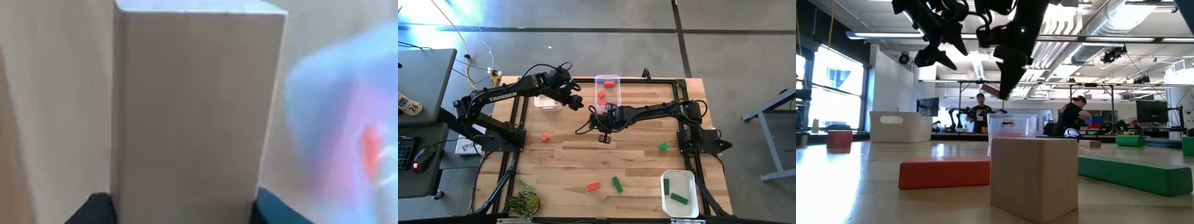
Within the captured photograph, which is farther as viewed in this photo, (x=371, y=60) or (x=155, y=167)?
(x=371, y=60)

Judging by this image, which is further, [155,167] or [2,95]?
[2,95]

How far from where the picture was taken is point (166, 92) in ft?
0.334

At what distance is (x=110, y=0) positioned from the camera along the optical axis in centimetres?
22.0

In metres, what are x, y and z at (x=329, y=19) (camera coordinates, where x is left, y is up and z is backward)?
(-0.072, 0.052, -0.278)

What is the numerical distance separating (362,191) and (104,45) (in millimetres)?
167

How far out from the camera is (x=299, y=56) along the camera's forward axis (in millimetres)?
267

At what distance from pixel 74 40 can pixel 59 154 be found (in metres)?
0.052

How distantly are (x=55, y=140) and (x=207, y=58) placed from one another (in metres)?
0.124

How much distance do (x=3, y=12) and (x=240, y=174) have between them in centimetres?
14.0

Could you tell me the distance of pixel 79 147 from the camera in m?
0.208

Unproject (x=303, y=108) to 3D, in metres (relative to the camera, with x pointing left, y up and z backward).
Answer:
(-0.056, 0.002, -0.266)

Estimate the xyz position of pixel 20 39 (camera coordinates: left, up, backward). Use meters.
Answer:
(0.079, 0.032, -0.199)

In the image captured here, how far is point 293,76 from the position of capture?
10.41 inches

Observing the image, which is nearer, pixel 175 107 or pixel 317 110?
pixel 175 107

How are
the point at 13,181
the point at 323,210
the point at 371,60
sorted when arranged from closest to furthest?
the point at 13,181
the point at 323,210
the point at 371,60

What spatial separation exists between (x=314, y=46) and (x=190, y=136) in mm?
183

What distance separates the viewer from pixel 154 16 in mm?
96

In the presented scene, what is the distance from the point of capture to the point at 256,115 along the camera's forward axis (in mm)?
108

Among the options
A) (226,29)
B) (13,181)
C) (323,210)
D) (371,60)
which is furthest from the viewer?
(371,60)

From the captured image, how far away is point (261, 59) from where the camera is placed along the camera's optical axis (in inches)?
4.10

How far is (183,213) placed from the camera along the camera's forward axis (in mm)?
112

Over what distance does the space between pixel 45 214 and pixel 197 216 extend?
0.112m
